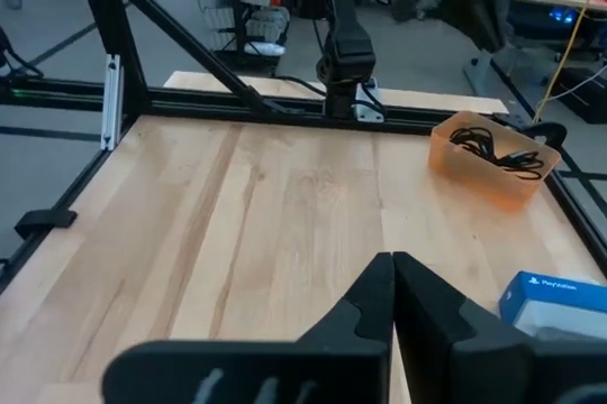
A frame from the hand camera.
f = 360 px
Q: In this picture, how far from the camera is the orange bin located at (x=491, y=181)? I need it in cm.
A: 57.8cm
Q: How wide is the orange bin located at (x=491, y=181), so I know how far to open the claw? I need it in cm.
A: 18.4cm
